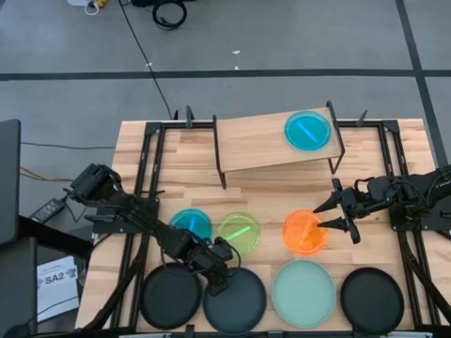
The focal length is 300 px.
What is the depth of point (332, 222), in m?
0.799
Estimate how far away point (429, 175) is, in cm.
76.0
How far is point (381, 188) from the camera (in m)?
0.713
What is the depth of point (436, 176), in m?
0.752
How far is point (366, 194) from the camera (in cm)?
79.3
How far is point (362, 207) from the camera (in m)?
0.734
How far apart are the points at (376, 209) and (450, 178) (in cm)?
19.2
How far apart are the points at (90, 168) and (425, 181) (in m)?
0.803
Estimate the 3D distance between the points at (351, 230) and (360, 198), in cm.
9.0
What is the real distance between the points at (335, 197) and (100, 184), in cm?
58.6
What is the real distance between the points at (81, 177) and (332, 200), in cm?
61.3
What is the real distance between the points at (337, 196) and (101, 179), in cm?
58.7
